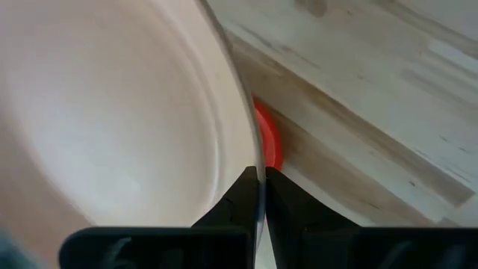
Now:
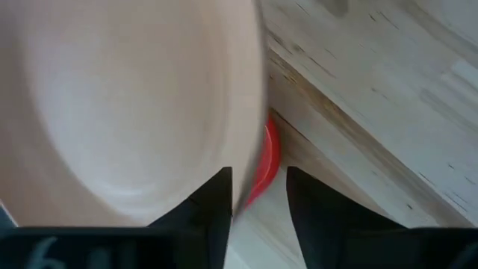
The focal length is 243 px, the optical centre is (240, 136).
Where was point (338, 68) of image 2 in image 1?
[325, 61]
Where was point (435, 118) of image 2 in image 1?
[421, 95]
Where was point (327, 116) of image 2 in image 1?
[321, 106]
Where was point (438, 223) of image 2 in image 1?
[440, 195]
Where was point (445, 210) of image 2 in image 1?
[444, 181]
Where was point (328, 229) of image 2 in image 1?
on the gripper
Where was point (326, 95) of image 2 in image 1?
[317, 87]
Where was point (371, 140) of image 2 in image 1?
[365, 123]
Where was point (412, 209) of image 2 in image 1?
[414, 185]
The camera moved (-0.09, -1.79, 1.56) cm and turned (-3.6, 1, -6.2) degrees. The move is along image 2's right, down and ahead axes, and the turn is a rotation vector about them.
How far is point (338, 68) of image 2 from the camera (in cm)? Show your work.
Same point in image 1: (325, 61)
Lens distortion: small
Corrected for the turn = (325, 61) rotated by (3.6, -1, 6.2) degrees = (330, 54)
Shift in y = 54 - 68 = -14 px
Pixels from centre = 54 - 136 = -82 px
Depth = (focal length · move down - pixels from centre · move ahead) / shift = (243 · (-1.79) - (-82) · 1.56) / (-14) = (-434.97 - (-127.92)) / (-14) = -307.05 / (-14) = 21.9 cm
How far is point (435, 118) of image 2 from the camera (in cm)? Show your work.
Same point in image 1: (421, 95)
Lens distortion: small
Corrected for the turn = (421, 95) rotated by (3.6, -1, 6.2) degrees = (420, 99)
Shift in y = 99 - 118 = -19 px
Pixels from centre = 99 - 136 = -37 px
Depth = (focal length · move down - pixels from centre · move ahead) / shift = (243 · (-1.79) - (-37) · 1.56) / (-19) = (-434.97 - (-57.72)) / (-19) = -377.25 / (-19) = 19.9 cm
